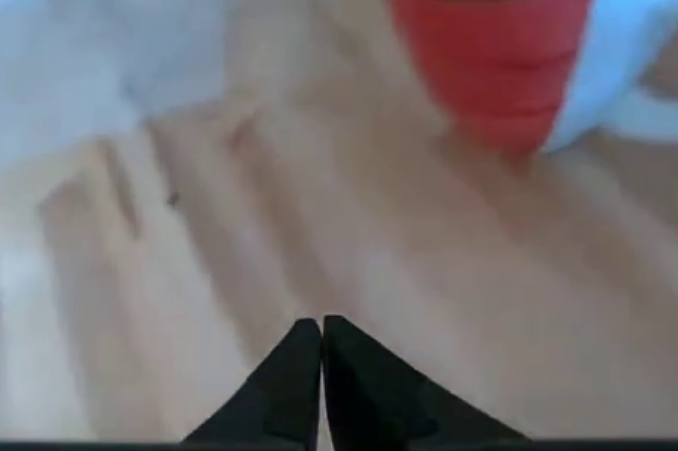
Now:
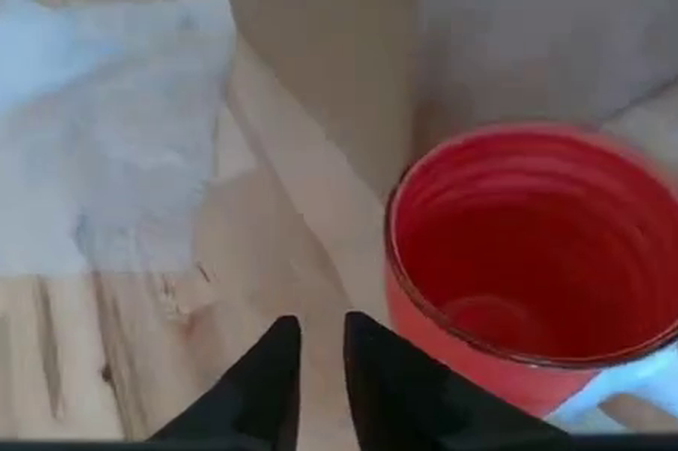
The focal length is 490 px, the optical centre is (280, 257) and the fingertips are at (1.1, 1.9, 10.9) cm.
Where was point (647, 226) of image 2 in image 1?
out of view
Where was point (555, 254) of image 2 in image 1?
out of view
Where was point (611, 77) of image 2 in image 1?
out of view
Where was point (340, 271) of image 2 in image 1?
[373, 50]
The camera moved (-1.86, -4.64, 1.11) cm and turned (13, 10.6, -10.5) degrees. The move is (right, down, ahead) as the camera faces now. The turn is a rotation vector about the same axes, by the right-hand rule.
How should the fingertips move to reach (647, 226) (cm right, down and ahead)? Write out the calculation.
Match in image 1: out of view, so can't triangulate
Depth ≈ 15.5 cm
Right of the camera ≈ 11.8 cm
Down from the camera ≈ -1.0 cm
From the fingertips = (right, down, depth) − fingertips = (11.8, -1.0, 15.5) − (1.1, 1.9, 10.9) = (10.7, -2.9, 4.6) cm
Would closing now pinch that exact spot? no
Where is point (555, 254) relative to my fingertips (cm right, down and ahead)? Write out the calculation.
Match in image 1: out of view, so can't triangulate
Depth ≈ 18.9 cm
Right of the camera = (x − centre x) × depth / focal length = (555 − 280) × 18.9 / 490 = 10.6 cm
Down from the camera = (y − centre y) × depth / focal length = (254 − 257) × 18.9 / 490 = -0.1 cm
From the fingertips = (right, down, depth) − fingertips = (10.6, -0.1, 18.9) − (1.1, 1.9, 10.9) = (9.5, -2.0, 8.0) cm
Would closing now pinch that exact spot? no
